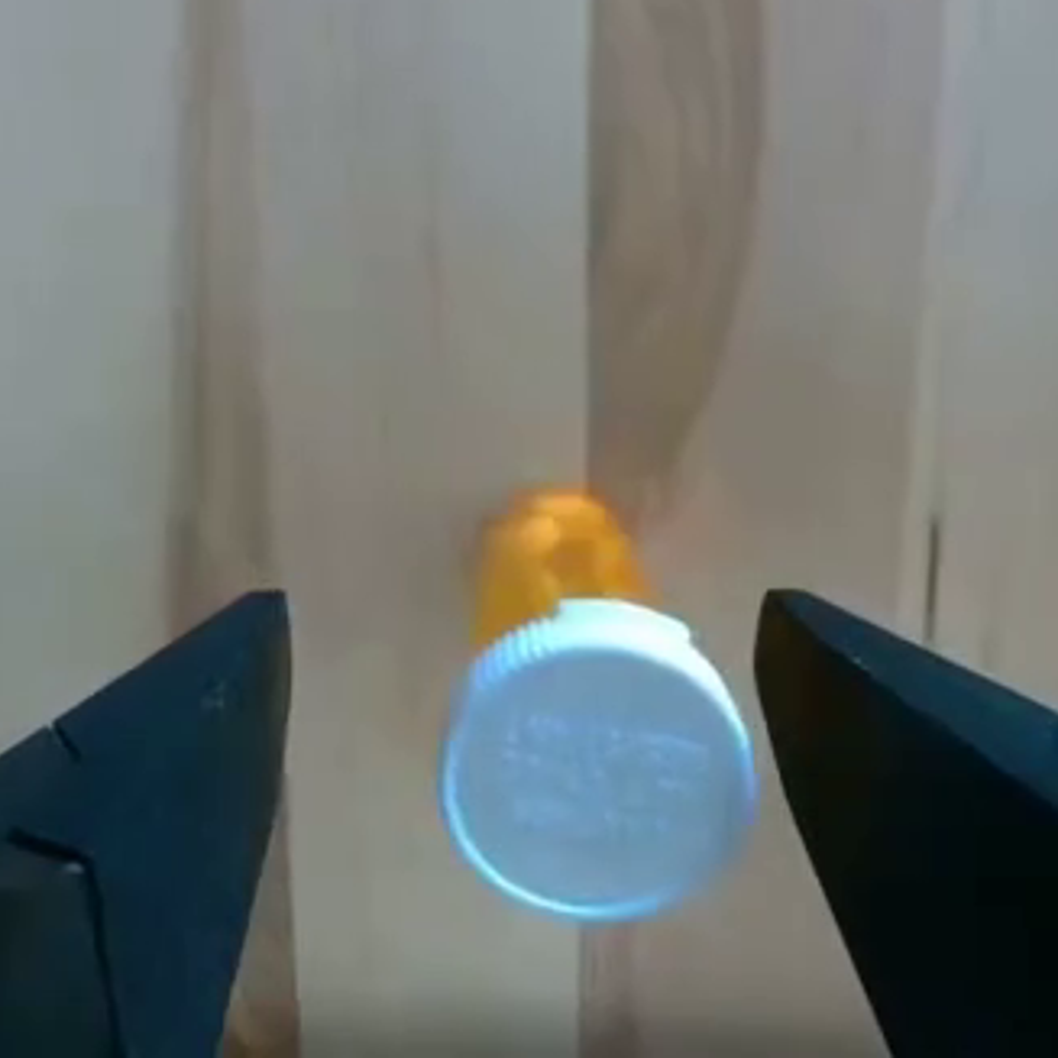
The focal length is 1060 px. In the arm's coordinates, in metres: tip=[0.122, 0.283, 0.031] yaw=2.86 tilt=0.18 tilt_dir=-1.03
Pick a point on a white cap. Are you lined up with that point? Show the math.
White cap: pixel (603, 768)
Where the gripper would land: (555, 659)
Offset right in the picture ~ 0.005 m
Offset up in the picture ~ 0.002 m
Picture right, in the arm's axes = (cos(yaw), sin(yaw)) = (cos(2.86), sin(2.86)) = (-0.961, 0.278)
Picture up, in the arm's axes = (-sin(yaw), cos(yaw)) = (-0.278, -0.961)
Move = offset right * picture right + offset up * picture up = 0.005 * (-0.961, 0.278) + 0.002 * (-0.278, -0.961) = (-0.005, -0.001) m
Target = tip + move = (0.122, 0.283) + (-0.005, -0.001) = (0.117, 0.282) m
Distance to move = sqrt((-0.005)**2 + (-0.001)**2) = 0.005 m
Lined up (within 0.02 m)? 0.005 < 0.02, so yes
